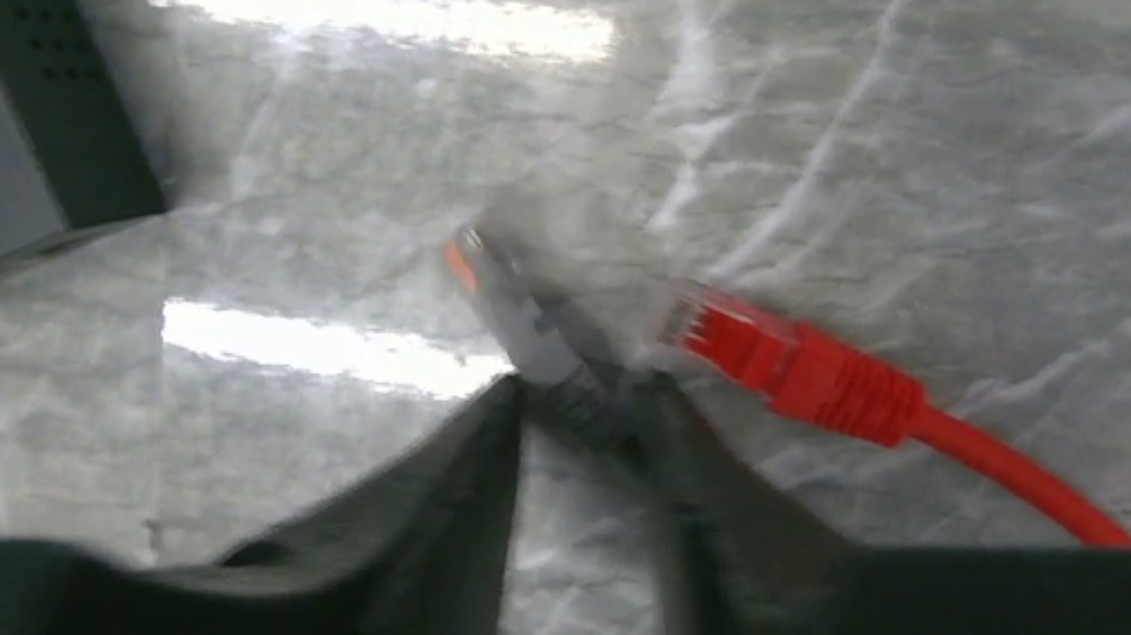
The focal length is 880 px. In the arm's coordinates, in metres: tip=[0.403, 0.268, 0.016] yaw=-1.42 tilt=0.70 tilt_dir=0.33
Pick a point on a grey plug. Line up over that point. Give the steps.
Grey plug: pixel (526, 323)
Spot straight below the gripper: (582, 397)
Error right in the image ≈ -0.009 m
Error up in the image ≈ 0.014 m
Image right, in the arm's axes = (cos(yaw), sin(yaw)) = (cos(-1.42), sin(-1.42)) = (0.150, -0.989)
Image up, in the arm's axes = (-sin(yaw), cos(yaw)) = (0.989, 0.150)
Move = error right × image right + error up × image up = -0.009 × (0.150, -0.989) + 0.014 × (0.989, 0.150) = (0.012, 0.011) m
New position = tip + move = (0.403, 0.268) + (0.012, 0.011) = (0.415, 0.279) m
Distance to move = √(0.012² + 0.011²) = 0.016 m
Already lined up (within 0.02 m)? 0.016 < 0.02, so yes
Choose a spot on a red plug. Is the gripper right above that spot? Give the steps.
Red plug: pixel (787, 363)
Spot straight below the gripper: (582, 397)
Error right in the image ≈ 0.034 m
Error up in the image ≈ 0.008 m
Image right, in the arm's axes = (cos(yaw), sin(yaw)) = (cos(-1.42), sin(-1.42)) = (0.150, -0.989)
Image up, in the arm's axes = (-sin(yaw), cos(yaw)) = (0.989, 0.150)
Move = error right × image right + error up × image up = 0.034 × (0.150, -0.989) + 0.008 × (0.989, 0.150) = (0.013, -0.032) m
New position = tip + move = (0.403, 0.268) + (0.013, -0.032) = (0.416, 0.236) m
Distance to move = √(0.013² + (-0.032)²) = 0.035 m
Lined up (within 0.02 m)? 0.035 ≥ 0.02, so no
